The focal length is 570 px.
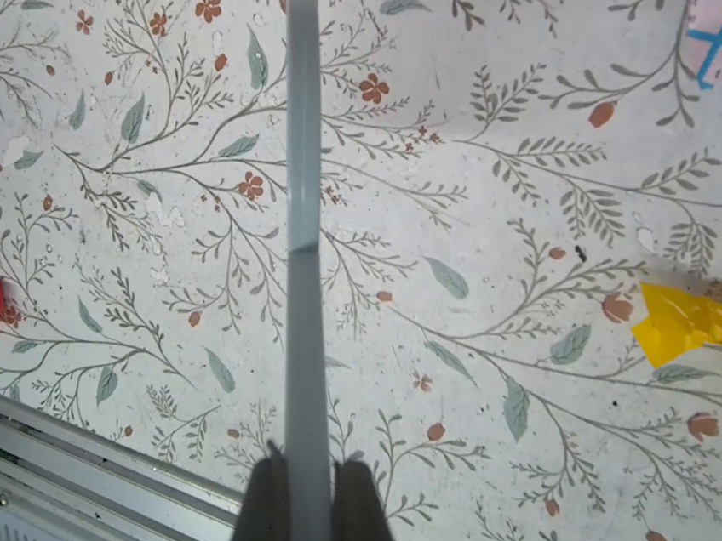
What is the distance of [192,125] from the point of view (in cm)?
31.7

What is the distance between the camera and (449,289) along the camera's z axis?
291 millimetres

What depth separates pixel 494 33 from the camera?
249mm

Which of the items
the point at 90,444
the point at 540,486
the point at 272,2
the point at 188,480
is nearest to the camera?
the point at 272,2

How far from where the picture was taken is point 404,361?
0.312 m

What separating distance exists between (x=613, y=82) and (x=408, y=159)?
0.094 meters

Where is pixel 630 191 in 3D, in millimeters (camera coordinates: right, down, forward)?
(113, -33, 251)

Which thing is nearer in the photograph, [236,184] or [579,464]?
[579,464]

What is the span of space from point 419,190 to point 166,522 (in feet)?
0.938

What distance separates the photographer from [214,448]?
377 mm

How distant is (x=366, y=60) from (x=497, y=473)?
20.3 centimetres

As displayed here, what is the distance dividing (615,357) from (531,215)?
0.069 meters

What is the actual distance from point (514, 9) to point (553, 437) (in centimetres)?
18.7

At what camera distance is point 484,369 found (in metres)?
0.297

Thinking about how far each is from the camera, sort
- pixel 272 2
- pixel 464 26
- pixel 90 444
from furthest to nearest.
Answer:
1. pixel 90 444
2. pixel 272 2
3. pixel 464 26

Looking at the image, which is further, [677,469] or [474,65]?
[677,469]

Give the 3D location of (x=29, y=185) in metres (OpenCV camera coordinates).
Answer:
(-0.232, -0.055, 0.377)

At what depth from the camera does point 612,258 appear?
261 mm

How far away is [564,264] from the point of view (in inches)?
10.59

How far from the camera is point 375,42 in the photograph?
0.876ft

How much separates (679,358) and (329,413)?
0.571 ft

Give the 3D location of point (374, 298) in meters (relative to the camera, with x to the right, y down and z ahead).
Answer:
(0.006, 0.011, 0.307)
